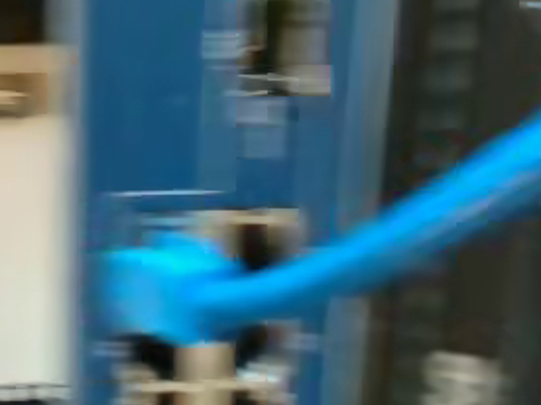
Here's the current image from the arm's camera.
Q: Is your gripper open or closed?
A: I can't tell from this view.
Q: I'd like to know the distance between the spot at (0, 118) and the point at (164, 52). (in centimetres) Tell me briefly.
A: 208.0 centimetres or so.
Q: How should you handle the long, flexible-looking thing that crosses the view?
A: Grip it gently and move it slowly, without bending it sharply or yanking it.
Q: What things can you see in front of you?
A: I can see a bright blue cable-like object, a darker blue panel with pale and black parts on it, and a dark area on the right, all blurred.
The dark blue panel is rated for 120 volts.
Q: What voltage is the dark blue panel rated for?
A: 120 volts.
